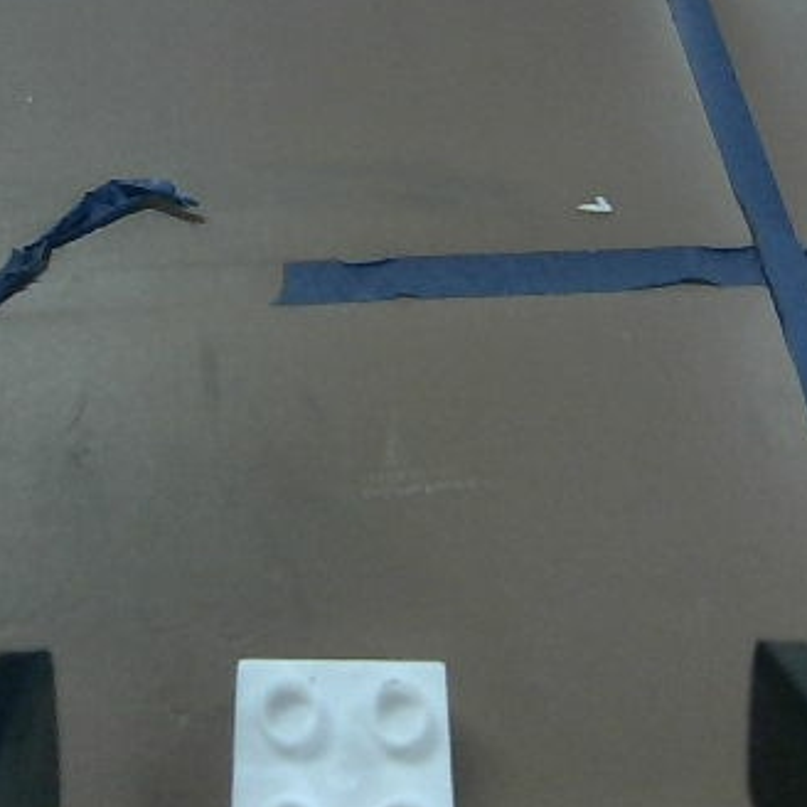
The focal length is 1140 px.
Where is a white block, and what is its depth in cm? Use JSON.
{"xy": [343, 741], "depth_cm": 16.5}
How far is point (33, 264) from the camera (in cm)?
22.9
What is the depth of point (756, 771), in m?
0.145
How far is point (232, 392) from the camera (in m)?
0.217
